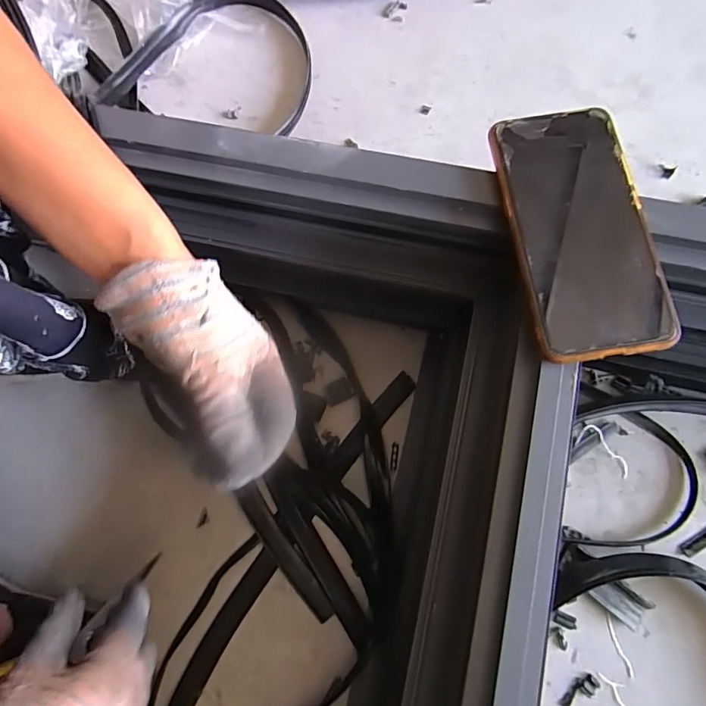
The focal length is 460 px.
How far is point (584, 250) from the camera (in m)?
0.265
